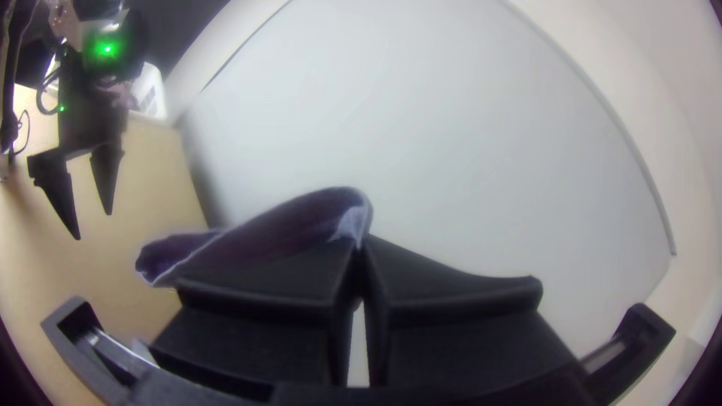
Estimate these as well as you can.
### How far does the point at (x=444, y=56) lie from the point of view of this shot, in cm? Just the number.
71.4

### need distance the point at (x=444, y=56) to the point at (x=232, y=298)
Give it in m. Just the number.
0.824

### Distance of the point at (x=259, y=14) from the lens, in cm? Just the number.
106.9

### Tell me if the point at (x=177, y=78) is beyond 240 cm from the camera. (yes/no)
no

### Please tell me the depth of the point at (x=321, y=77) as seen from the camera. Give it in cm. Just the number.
84.8

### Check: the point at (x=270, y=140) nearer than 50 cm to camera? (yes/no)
no

